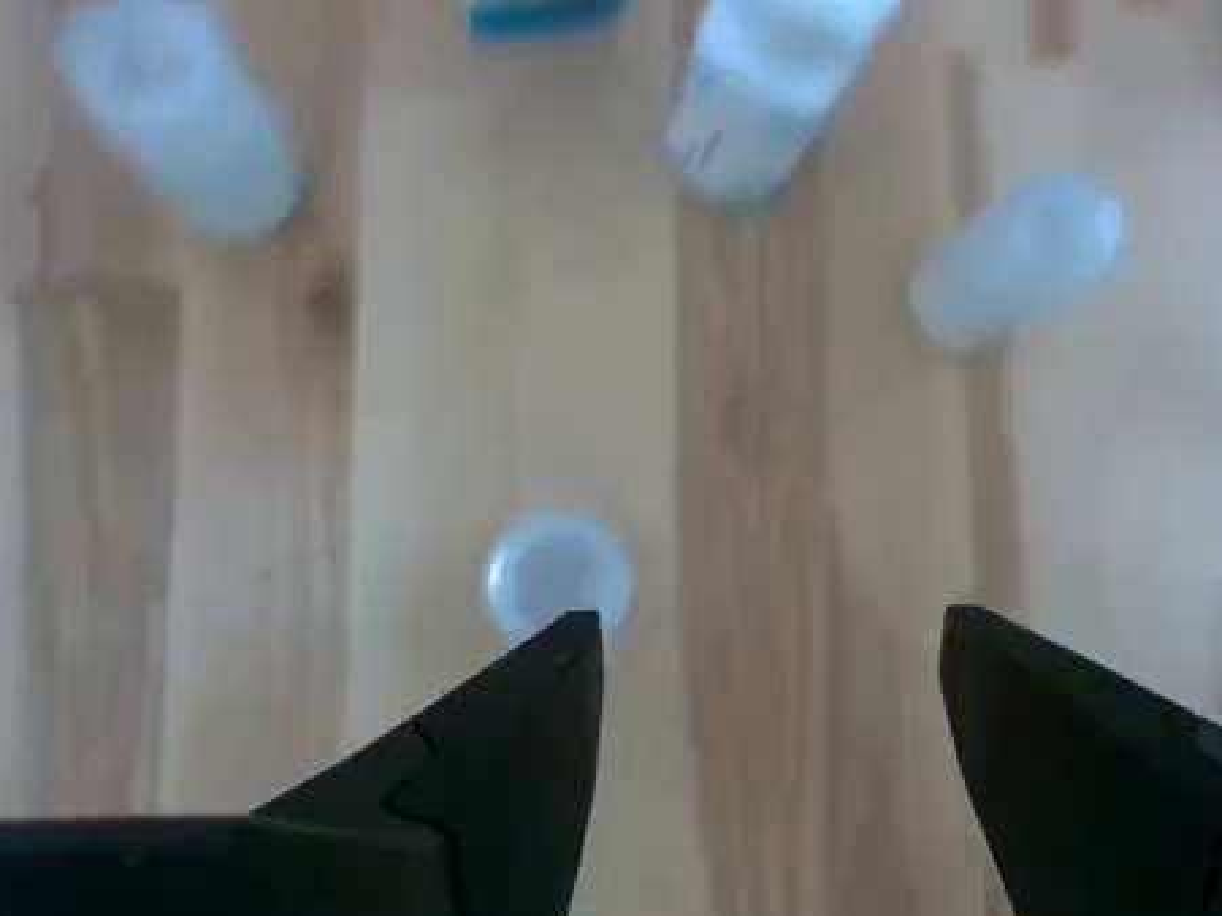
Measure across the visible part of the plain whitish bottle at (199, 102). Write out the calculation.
Actual size ≈ 3.3 cm
Endpoints: (121, 155), (245, 72)
Apparent size = √((245 − 121)² + (155 − 72)²) = 149 px
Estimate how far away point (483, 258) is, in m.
0.245
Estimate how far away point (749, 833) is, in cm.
24.2
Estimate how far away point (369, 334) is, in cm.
23.7
